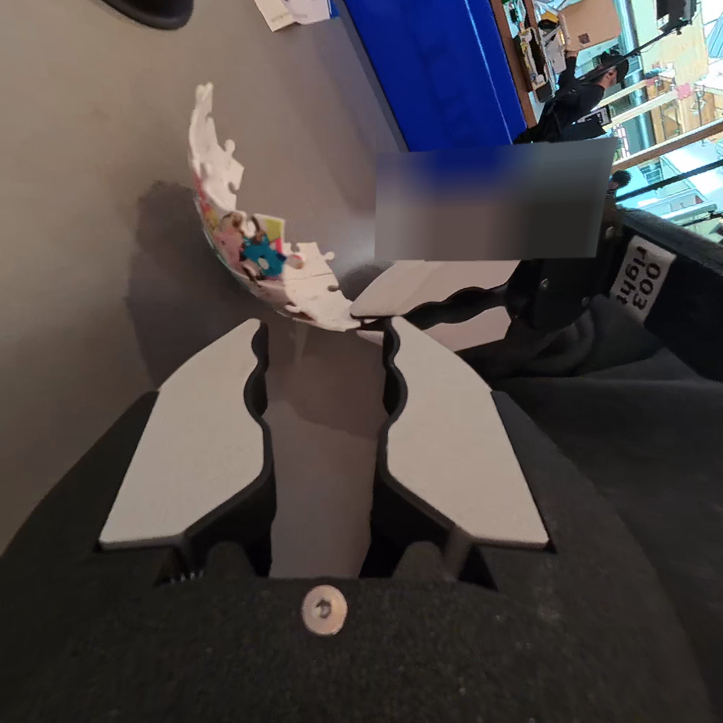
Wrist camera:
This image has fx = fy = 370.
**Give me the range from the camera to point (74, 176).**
About 13.7 cm

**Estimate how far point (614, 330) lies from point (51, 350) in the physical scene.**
About 43.3 cm

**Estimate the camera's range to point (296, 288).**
About 17.4 cm

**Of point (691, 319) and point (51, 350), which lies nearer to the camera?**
Point (51, 350)

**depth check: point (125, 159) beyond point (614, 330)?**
No

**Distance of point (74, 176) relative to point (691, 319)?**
About 26.5 cm

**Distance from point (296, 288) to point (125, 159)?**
About 9.5 cm

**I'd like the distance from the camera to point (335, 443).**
About 24.1 cm

